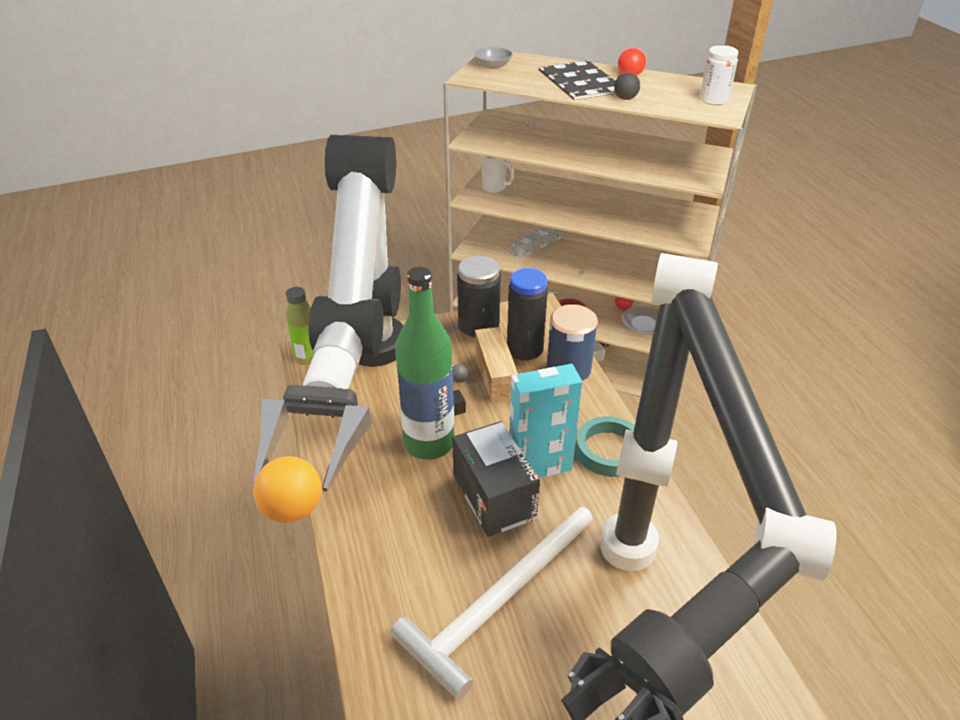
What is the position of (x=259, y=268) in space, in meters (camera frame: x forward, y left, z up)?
(3.039, 0.866, 0.360)

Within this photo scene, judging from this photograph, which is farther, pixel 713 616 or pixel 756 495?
pixel 756 495

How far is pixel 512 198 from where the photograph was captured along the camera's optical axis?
2.33 metres

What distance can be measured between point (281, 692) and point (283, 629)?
15.7 centimetres

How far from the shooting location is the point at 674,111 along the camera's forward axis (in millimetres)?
1924

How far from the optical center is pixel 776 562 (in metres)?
0.67

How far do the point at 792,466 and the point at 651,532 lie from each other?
1.46 m

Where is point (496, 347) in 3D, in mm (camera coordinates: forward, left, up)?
(1238, -26, 20)

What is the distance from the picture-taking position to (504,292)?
2.60 m

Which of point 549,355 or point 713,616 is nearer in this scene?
point 713,616

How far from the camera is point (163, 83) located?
3.48m

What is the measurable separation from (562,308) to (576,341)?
65 millimetres

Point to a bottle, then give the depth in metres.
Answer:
(425, 374), 1.020 metres

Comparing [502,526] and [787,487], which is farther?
[502,526]

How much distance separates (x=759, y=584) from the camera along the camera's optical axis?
66.5 centimetres

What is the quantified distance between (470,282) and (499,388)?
0.19 m

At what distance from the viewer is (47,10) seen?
10.297ft

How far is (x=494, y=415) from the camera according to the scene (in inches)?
47.16
